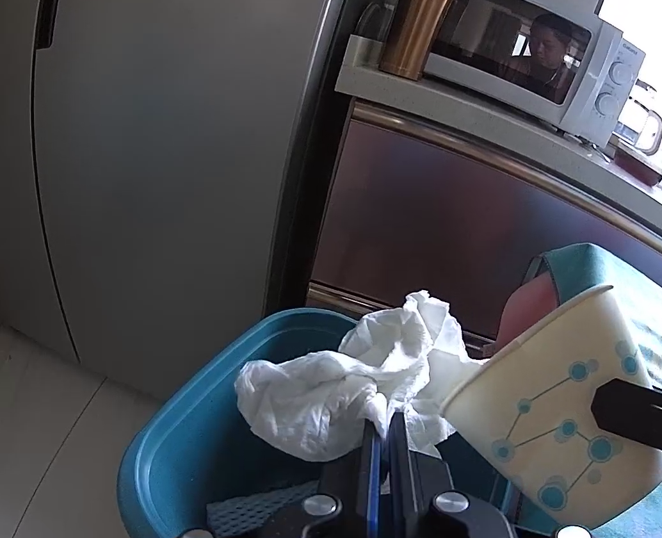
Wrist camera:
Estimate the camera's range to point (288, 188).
52.9 centimetres
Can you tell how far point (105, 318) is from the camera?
72.9 centimetres
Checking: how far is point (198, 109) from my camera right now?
47.0 centimetres
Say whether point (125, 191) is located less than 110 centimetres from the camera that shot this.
yes
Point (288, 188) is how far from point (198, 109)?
16.8 centimetres
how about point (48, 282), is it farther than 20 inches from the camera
yes
